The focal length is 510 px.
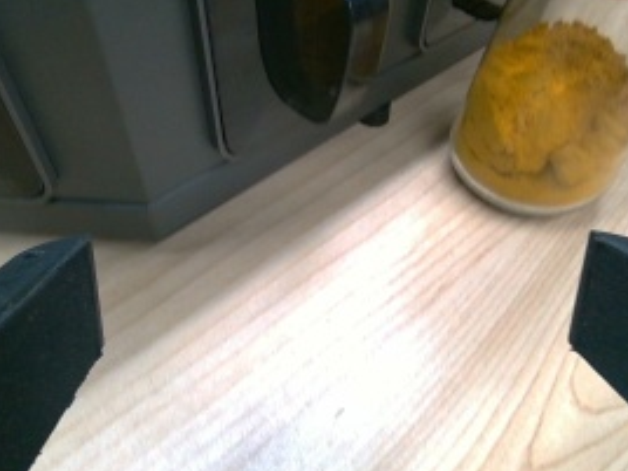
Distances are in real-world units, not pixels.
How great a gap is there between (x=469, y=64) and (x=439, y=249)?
0.13 meters

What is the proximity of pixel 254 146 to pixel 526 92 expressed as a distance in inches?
3.78

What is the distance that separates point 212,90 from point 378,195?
0.09 meters

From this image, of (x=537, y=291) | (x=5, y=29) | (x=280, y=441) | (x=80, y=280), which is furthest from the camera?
(x=537, y=291)

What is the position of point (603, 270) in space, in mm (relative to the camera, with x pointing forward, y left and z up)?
(89, -48, -6)

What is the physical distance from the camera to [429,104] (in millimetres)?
255

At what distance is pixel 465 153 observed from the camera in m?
0.20

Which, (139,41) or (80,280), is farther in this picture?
(139,41)

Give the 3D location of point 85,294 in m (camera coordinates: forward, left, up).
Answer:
(0.086, 0.040, -0.010)

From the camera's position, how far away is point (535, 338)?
17.7cm

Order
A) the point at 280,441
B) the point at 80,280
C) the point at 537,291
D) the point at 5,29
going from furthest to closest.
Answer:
the point at 537,291 > the point at 280,441 > the point at 5,29 > the point at 80,280

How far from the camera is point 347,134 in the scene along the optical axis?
0.24 m

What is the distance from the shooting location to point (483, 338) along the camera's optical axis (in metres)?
0.18

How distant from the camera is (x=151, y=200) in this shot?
6.46 inches

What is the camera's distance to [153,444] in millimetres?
148

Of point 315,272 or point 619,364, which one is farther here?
point 315,272

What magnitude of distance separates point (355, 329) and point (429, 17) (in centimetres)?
13.5

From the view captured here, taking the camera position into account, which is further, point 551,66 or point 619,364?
point 551,66

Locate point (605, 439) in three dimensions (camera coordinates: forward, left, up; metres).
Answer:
(0.157, -0.086, -0.060)

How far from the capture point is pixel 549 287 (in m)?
0.19

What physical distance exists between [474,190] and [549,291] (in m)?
0.05

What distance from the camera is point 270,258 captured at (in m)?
0.19

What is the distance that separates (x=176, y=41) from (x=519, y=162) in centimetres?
12.6
